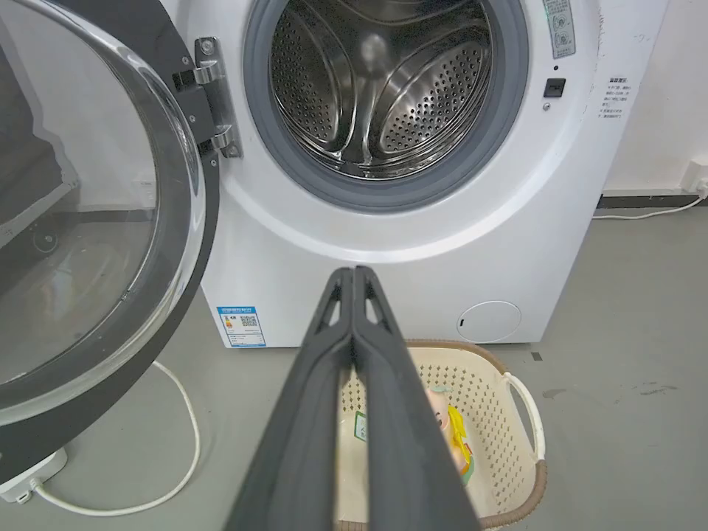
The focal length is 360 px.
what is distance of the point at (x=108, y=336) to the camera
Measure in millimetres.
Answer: 324 mm
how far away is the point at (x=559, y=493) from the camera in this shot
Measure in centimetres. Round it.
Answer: 50 cm
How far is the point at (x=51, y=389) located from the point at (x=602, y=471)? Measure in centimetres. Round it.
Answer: 67 cm
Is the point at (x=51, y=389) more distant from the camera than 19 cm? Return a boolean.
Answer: true
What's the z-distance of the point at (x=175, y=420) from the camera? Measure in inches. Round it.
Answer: 24 in
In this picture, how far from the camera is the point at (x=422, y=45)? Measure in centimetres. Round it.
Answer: 66 cm
